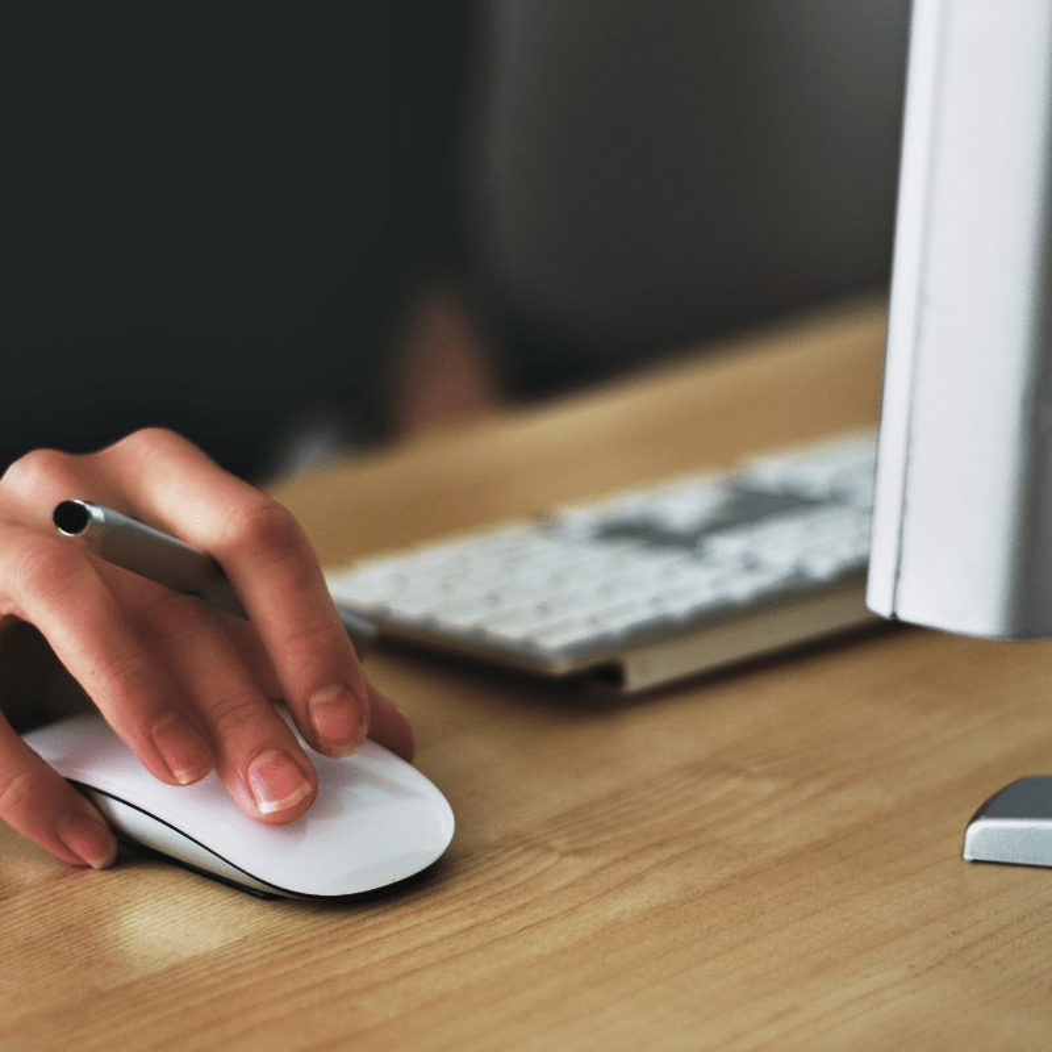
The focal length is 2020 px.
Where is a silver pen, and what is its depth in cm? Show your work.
Location: (170, 562)
Opposite edges: (54, 512), (375, 643)
Apparent size = √((375 − 54)² + (643 − 512)²) = 347 px
Real size ≈ 7.8 cm
Depth = focal length × real size ÷ apparent size = 2020 × 7.8 ÷ 347 = 45.4 cm
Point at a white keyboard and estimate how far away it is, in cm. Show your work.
Location: (646, 573)
Opposite edges: (342, 605), (867, 534)
Apparent size = √((867 − 342)² + (605 − 534)²) = 530 px
Real size ≈ 16.1 cm
Depth = focal length × real size ÷ apparent size = 2020 × 16.1 ÷ 530 = 61.4 cm
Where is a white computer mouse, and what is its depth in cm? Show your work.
Location: (254, 854)
Opposite edges: (25, 739), (447, 846)
Apparent size = √((447 − 25)² + (846 − 739)²) = 435 px
Real size ≈ 9.8 cm
Depth = focal length × real size ÷ apparent size = 2020 × 9.8 ÷ 435 = 45.5 cm
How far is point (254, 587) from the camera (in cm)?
46.9
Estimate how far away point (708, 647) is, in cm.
57.2
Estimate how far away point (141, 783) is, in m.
0.464
